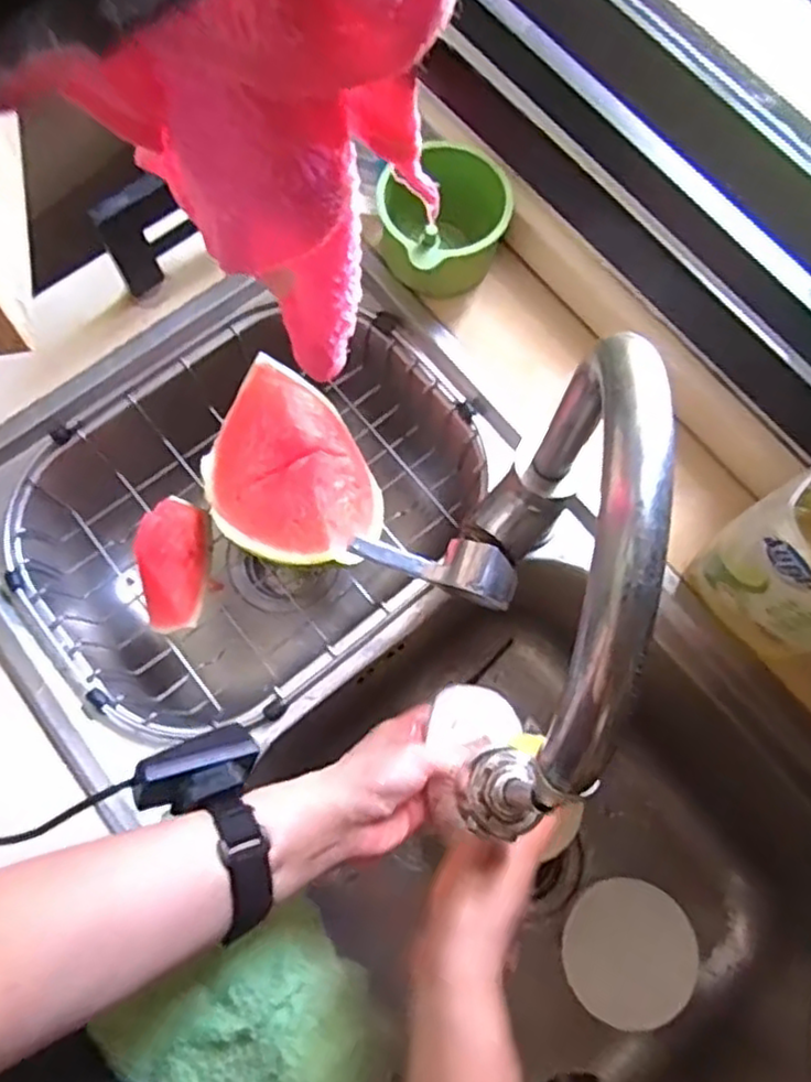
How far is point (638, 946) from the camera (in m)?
0.610
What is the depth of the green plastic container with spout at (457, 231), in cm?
59.7
